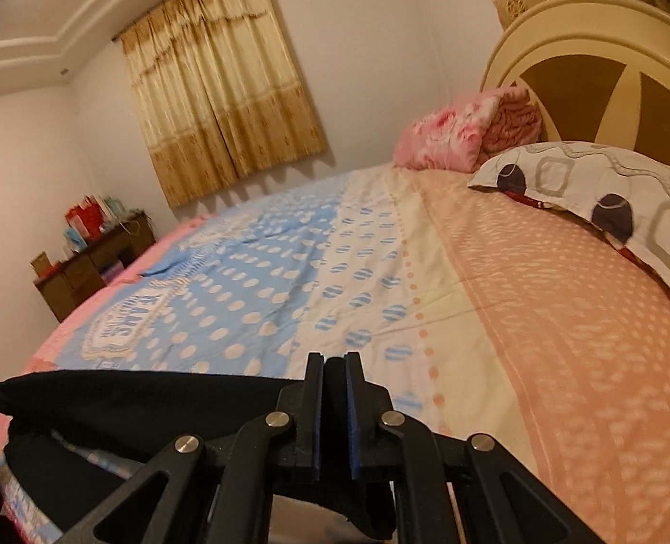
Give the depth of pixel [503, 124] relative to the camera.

74.9 centimetres

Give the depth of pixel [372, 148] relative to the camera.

207.9 centimetres

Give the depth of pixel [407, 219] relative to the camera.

59.8 centimetres

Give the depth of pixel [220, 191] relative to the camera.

232.1 centimetres

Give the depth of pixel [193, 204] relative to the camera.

238.1 centimetres

